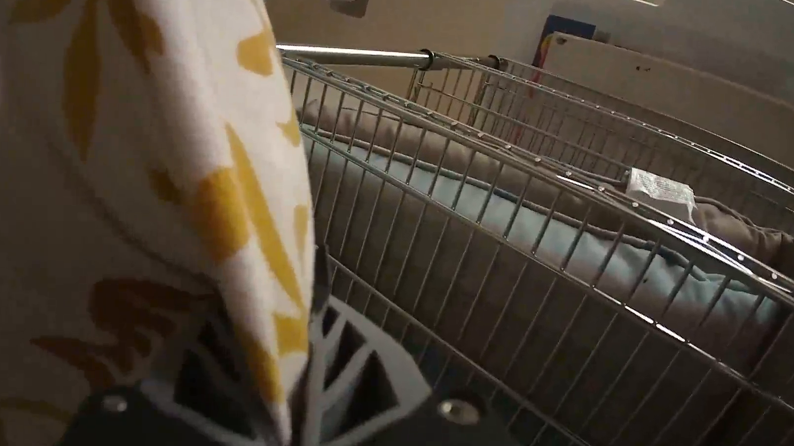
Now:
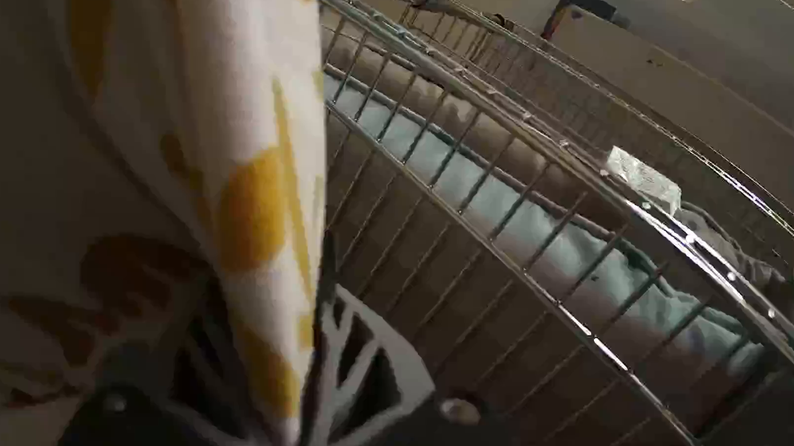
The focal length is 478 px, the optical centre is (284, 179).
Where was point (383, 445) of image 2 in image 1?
on the gripper
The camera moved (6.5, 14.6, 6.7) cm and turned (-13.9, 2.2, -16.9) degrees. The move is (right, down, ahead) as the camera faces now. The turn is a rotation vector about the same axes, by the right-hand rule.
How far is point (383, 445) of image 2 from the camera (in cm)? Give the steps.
Same point in image 1: it moves with the camera, so can't triangulate
Depth by eye ≈ 6.5 cm
